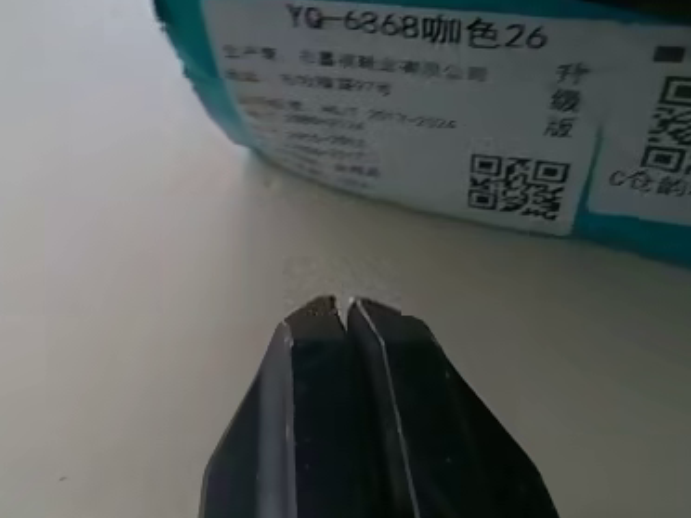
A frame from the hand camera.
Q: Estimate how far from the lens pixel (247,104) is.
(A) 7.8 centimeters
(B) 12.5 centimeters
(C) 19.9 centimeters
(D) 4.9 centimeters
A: (B) 12.5 centimeters
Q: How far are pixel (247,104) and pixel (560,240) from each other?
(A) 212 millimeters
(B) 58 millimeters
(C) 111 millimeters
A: (B) 58 millimeters
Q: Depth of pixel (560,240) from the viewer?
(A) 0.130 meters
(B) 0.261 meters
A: (A) 0.130 meters
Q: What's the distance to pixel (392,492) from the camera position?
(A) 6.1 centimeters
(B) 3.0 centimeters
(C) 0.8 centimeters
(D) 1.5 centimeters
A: (A) 6.1 centimeters
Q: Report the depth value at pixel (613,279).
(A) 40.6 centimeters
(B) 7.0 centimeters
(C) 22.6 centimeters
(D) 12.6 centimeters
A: (D) 12.6 centimeters
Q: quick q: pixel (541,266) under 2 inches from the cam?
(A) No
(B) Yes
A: (A) No
